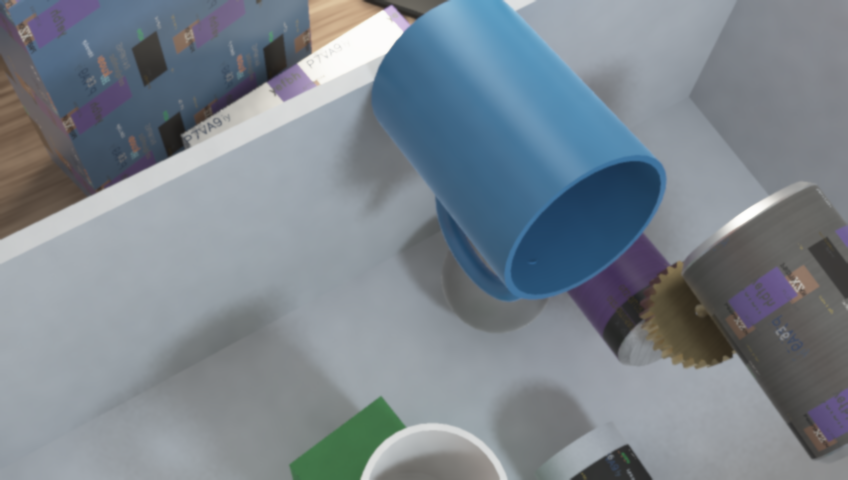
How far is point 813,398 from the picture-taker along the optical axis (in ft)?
1.559

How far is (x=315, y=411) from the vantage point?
2.150 feet

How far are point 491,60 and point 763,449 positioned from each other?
1.078 feet

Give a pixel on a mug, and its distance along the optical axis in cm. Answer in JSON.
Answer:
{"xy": [514, 151], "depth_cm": 44.1}

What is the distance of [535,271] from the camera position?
1.613ft

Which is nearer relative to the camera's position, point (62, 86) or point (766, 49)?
point (62, 86)

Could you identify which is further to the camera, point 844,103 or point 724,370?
point 724,370

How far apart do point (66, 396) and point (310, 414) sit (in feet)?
0.456

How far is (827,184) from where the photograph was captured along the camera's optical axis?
26.34 inches

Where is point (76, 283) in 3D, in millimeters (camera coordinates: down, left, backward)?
(20, 157, -501)

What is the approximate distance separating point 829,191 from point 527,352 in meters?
0.207

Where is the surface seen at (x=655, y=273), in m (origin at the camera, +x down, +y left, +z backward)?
(0.017, -0.120, -0.574)

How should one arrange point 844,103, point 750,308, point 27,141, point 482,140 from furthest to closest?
point 27,141
point 844,103
point 750,308
point 482,140

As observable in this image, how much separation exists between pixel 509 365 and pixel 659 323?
0.150 meters

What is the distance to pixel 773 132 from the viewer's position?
692mm

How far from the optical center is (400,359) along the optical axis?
67.1 cm

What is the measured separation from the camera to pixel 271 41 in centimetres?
69.6

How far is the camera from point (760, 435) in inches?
26.09
